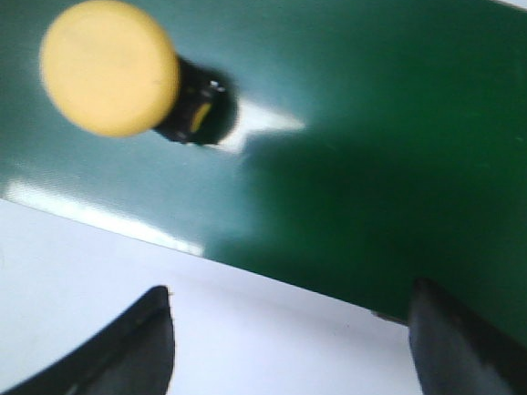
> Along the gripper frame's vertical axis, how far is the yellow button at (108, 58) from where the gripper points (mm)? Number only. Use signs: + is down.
-61
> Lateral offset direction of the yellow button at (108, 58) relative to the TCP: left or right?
left
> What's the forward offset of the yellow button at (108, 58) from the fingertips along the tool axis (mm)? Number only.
48
